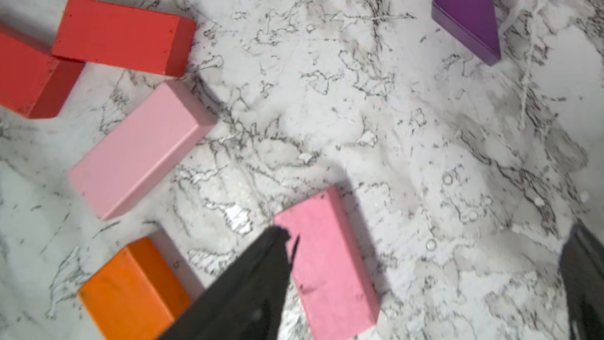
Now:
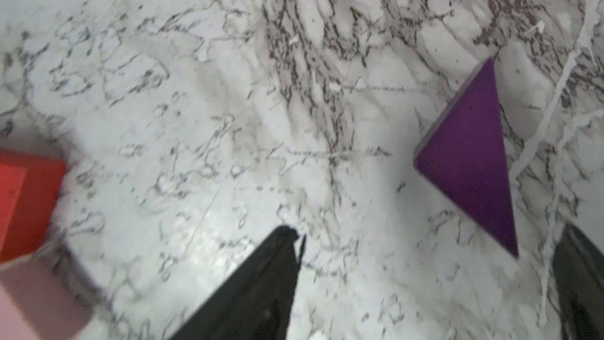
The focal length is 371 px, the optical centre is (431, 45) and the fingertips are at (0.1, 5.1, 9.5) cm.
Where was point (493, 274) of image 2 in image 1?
[487, 95]
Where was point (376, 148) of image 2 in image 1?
[405, 13]
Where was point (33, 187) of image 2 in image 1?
[180, 34]
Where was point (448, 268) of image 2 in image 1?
[456, 91]
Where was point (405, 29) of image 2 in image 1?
out of view
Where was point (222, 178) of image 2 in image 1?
[301, 33]
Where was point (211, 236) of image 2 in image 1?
[295, 70]
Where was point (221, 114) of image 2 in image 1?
out of view
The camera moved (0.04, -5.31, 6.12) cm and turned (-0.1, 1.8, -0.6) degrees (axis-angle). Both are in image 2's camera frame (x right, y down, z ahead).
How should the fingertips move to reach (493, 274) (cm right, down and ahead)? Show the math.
In image 1: (487, 95)
Lens distortion: small
Corrected for the turn = (487, 95) rotated by (0.1, -1.8, 0.6) degrees = (475, 95)
Shift in y = 95 − 274 = -179 px
Pixels from centre = 95 − 45 = 50 px
Depth = (focal length × move down − pixels from centre × move ahead) ÷ shift = (371 × (-5.31) − 50 × 6.12) ÷ (-179) = (-1970.01 − 306) ÷ (-179) = -2276.01 ÷ (-179) = 12.7 cm
Right of the camera ≈ 2.1 cm
Down from the camera ≈ 7.3 cm
From the fingertips = (right, down, depth) − fingertips = (2.1, 7.3, 12.7) − (0.1, 5.1, 9.5) = (2.0, 2.2, 3.2) cm
Would closing now pinch that exact spot? no
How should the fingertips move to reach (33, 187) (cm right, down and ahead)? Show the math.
In image 1: (180, 34)
Lens distortion: small
Corrected for the turn = (180, 34) rotated by (0.1, -1.8, 0.6) degrees = (163, 30)
Shift in y = 30 − 187 = -157 px
Pixels from centre = 30 − 45 = -15 px
Depth = (focal length × move down − pixels from centre × move ahead) ÷ shift = (371 × (-5.31) − (-15) × 6.12) ÷ (-157) = (-1970.01 − (-91.8)) ÷ (-157) = -1878.21 ÷ (-157) = 12.0 cm
Right of the camera ≈ -12.9 cm
Down from the camera ≈ 4.3 cm
From the fingertips = (right, down, depth) − fingertips = (-12.9, 4.3, 12.0) − (0.1, 5.1, 9.5) = (-13.0, -0.8, 2.5) cm
Would closing now pinch that exact spot? no
